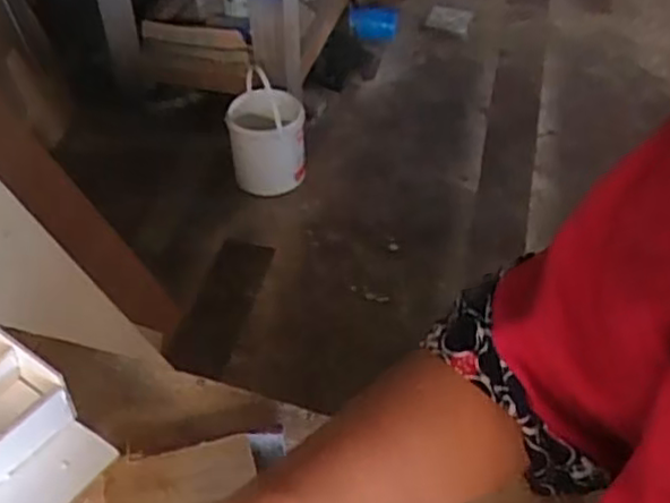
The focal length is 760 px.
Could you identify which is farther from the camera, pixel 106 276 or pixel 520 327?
pixel 106 276

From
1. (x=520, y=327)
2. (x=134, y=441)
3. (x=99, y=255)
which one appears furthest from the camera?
(x=99, y=255)

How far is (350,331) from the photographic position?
192.0 cm

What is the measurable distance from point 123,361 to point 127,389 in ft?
0.09

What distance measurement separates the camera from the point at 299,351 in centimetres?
189.5

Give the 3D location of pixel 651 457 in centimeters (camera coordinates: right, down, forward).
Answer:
(10.8, 7.1, 26.5)

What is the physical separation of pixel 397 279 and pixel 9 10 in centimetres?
166.7

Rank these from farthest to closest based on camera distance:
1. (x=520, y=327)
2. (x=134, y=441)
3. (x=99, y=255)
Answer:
(x=99, y=255) > (x=134, y=441) > (x=520, y=327)

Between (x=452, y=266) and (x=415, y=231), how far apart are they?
184 mm

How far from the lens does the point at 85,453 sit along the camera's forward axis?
49.4 centimetres

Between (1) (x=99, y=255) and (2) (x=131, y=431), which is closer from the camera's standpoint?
(2) (x=131, y=431)

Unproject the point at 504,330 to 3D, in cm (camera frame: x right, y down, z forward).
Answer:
(7.8, 3.8, 35.8)

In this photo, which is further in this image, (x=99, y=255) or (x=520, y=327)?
(x=99, y=255)

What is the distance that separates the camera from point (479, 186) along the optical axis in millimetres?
2486

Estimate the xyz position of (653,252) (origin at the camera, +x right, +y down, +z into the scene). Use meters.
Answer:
(0.119, 0.001, 0.298)

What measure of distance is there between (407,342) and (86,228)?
86.4 cm

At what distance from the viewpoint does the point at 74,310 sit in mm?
1415

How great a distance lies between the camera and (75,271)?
135.9cm

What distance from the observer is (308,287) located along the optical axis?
206.2 cm

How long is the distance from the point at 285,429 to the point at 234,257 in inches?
61.63

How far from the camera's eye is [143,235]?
7.185 feet

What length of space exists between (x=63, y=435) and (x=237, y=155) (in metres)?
2.19

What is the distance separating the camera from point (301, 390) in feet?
6.31
